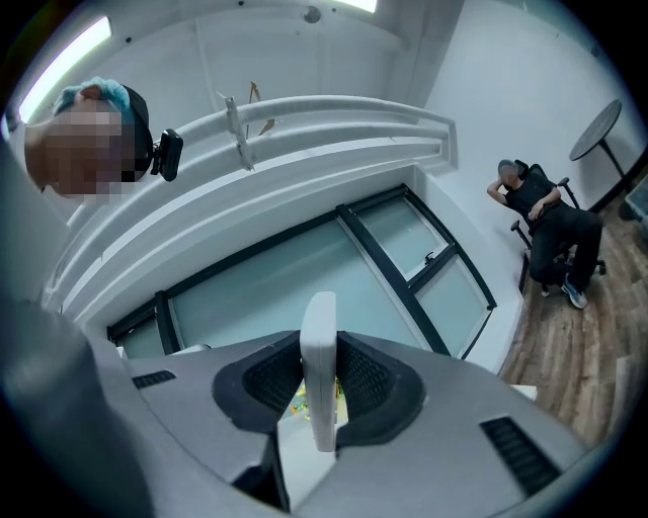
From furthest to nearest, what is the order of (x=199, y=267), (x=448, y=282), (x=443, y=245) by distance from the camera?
1. (x=443, y=245)
2. (x=448, y=282)
3. (x=199, y=267)

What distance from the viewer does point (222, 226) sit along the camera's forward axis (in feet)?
2.695

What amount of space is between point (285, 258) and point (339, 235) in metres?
0.490

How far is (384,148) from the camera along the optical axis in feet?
4.086

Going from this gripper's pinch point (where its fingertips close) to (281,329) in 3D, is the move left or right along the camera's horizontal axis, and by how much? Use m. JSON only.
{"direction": "left", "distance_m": 0.268}

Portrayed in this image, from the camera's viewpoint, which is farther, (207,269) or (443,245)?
(443,245)

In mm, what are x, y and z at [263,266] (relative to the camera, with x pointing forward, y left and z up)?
(1109, 455, -72)

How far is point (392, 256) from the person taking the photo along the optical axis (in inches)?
48.27

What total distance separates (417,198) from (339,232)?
1.015 m

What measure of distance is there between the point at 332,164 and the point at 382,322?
127.9 centimetres

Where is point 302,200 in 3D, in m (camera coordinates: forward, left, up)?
(1.005, 0.149, 0.385)

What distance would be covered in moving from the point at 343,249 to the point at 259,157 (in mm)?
878

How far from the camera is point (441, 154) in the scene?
65.62 inches

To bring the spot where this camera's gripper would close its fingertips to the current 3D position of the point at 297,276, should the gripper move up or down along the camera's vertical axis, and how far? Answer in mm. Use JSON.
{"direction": "down", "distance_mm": 90}

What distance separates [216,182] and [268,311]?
919mm

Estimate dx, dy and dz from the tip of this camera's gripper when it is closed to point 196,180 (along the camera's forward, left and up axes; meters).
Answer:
(0.546, 0.700, 0.479)

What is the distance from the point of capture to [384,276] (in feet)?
3.618

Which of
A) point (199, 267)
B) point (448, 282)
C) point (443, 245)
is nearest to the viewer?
point (199, 267)

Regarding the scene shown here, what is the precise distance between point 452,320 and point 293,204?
1.573m

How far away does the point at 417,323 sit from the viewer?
37.40 inches

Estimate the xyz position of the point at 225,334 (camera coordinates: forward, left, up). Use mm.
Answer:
(872, 673, -528)

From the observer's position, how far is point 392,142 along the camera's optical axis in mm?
1259

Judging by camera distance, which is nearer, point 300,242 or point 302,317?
point 302,317

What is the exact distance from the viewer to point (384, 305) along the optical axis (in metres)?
1.045

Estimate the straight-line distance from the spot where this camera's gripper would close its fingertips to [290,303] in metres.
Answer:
0.966

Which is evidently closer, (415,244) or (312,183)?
(312,183)

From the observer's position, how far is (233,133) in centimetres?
57.3
